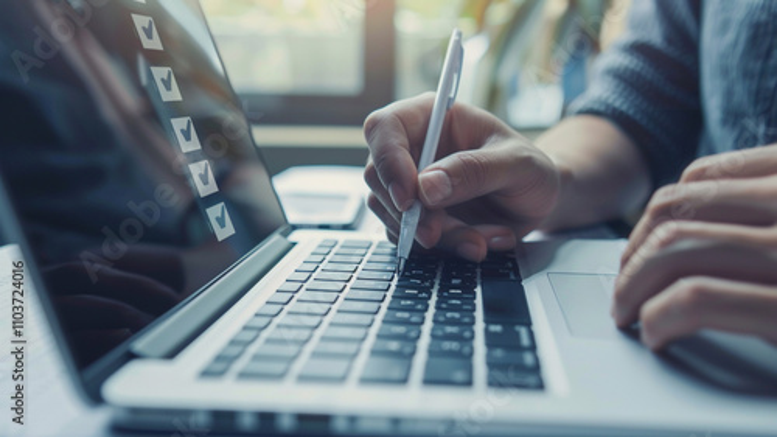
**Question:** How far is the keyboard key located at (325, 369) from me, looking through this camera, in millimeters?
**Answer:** Its depth is about 232 mm.

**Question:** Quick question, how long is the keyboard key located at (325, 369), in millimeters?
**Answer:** I'd say 16 mm.

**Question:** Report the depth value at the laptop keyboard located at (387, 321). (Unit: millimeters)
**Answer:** About 272 mm.

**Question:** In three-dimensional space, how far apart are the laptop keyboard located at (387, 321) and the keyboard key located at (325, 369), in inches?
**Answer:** 2 in or so.

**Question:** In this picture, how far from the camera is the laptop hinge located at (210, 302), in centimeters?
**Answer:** About 29 cm from the camera.

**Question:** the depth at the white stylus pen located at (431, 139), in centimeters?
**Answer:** The camera is 37 cm from the white stylus pen located at (431, 139).

